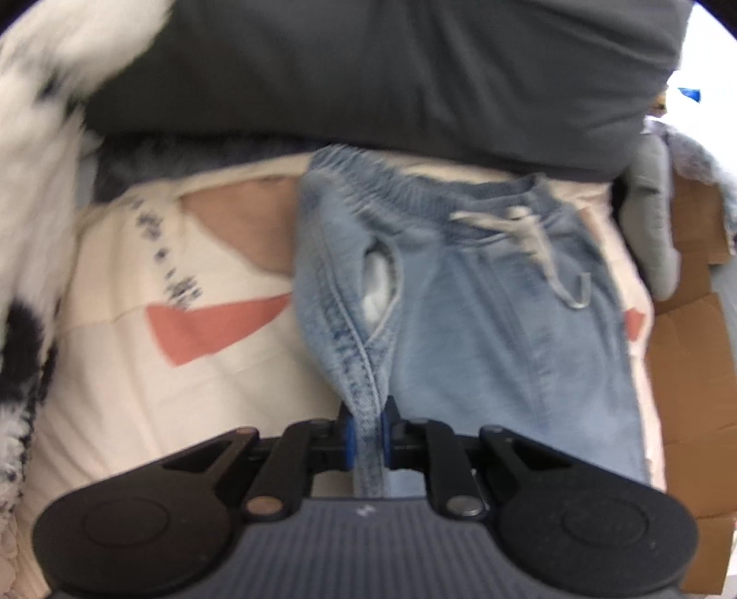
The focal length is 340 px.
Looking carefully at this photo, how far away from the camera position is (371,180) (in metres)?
0.266

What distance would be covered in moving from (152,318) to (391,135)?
0.259 metres

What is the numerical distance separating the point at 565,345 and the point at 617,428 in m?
0.176

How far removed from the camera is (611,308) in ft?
1.153

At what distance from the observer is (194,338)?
0.189m

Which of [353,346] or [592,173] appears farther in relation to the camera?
[592,173]

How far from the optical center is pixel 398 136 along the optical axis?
0.293 m

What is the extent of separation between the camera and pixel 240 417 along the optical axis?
7.29 inches

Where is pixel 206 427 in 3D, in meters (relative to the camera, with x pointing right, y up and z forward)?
(-0.092, -0.060, 0.174)

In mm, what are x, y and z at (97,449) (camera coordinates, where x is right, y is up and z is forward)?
(-155, -73, 141)

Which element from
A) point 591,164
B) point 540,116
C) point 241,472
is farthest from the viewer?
point 591,164

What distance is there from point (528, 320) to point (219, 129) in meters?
0.325

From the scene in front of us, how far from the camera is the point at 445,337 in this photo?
256mm

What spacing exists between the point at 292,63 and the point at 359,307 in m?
0.196

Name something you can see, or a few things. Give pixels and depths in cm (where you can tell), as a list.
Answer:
- dark grey pillow [369,69]
- cream patterned bedspread [115,369]: 15.9 cm

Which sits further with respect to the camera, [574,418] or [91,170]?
[574,418]

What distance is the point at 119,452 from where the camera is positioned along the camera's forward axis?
0.146 meters

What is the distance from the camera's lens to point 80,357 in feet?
0.495
